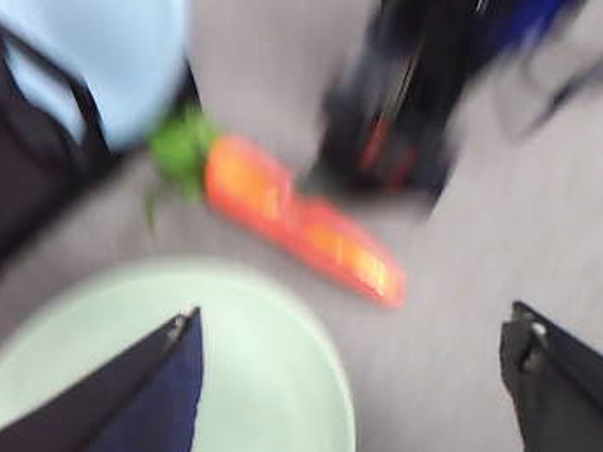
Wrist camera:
Locate a carrot with one point. (299,222)
What's the distance to the surface at (9,69) from the camera position? 539 millimeters
